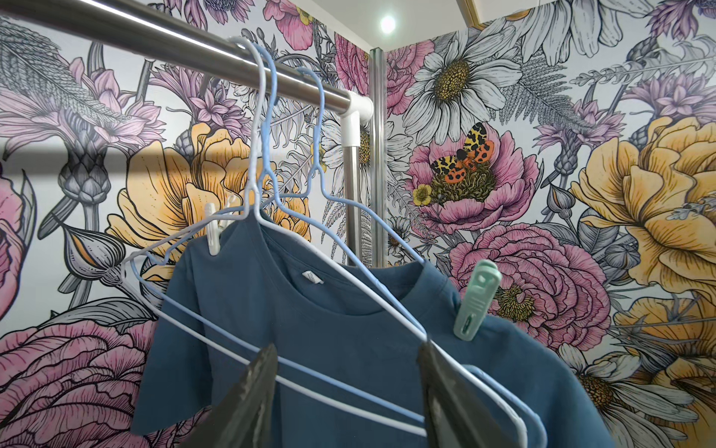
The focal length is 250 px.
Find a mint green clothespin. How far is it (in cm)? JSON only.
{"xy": [486, 279], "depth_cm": 14.8}
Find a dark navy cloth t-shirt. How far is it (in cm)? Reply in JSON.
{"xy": [250, 288], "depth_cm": 28.0}
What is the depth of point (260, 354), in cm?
8.7
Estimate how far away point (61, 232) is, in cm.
25.9
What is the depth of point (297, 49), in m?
0.511
